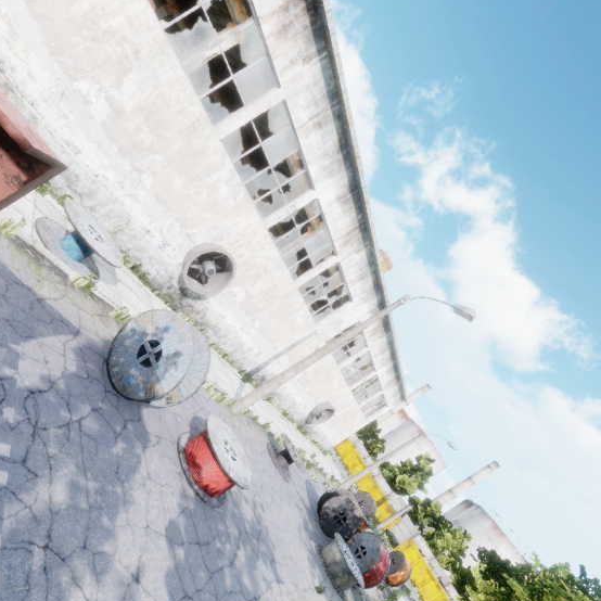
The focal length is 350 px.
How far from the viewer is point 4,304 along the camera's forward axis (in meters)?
5.84

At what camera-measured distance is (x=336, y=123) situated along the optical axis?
44.6 ft

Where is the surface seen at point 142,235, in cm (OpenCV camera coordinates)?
(-582, -234, 1270)

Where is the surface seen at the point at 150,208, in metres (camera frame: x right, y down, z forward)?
(-5.32, -3.20, 12.25)

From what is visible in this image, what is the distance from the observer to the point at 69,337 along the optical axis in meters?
6.98

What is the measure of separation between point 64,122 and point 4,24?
7.01 feet

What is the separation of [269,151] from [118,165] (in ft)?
59.3

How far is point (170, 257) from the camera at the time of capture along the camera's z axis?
13.7 m

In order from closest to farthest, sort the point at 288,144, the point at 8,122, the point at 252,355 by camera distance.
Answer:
1. the point at 8,122
2. the point at 288,144
3. the point at 252,355

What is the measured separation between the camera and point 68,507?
14.9 ft

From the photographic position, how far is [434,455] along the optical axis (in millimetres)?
77739

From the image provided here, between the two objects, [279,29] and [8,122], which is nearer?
[8,122]

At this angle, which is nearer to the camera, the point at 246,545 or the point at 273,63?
the point at 246,545

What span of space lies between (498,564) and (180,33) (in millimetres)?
35197

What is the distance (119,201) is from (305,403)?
1956 cm

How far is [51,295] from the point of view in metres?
7.30

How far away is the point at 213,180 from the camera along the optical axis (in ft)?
41.6

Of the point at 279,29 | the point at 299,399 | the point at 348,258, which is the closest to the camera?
the point at 279,29

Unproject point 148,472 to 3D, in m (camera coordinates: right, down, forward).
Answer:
(-3.04, 3.44, 6.63)

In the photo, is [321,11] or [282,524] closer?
[321,11]

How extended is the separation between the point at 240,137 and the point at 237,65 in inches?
321

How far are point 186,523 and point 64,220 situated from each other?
913 centimetres

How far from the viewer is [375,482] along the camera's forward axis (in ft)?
144
